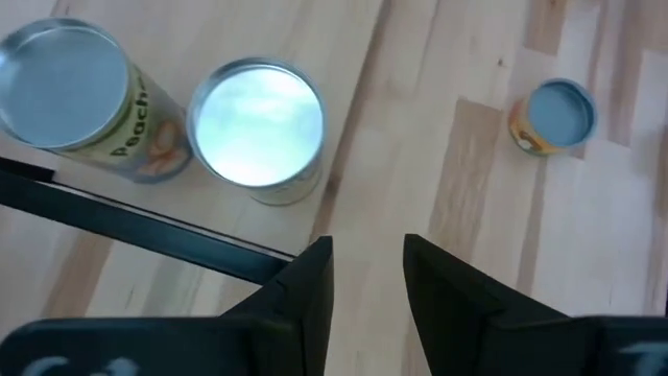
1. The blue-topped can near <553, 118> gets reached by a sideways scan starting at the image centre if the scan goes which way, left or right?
right
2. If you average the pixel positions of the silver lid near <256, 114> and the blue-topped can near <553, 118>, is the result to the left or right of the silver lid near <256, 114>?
right
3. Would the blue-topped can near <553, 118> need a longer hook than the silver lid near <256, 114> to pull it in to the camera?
yes
